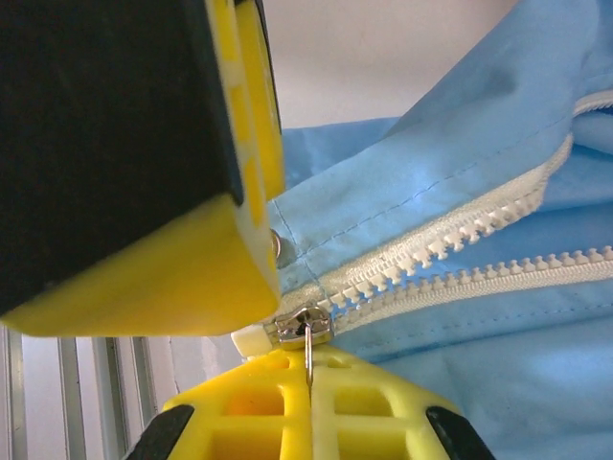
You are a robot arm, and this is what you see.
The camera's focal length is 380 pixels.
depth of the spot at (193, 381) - 0.18 meters.
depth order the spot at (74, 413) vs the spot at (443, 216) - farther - The spot at (74, 413).
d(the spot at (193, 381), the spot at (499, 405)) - 0.13 meters.
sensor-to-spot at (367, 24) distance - 0.21 meters.
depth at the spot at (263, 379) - 0.07 meters.
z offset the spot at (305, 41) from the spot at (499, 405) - 0.08 meters.
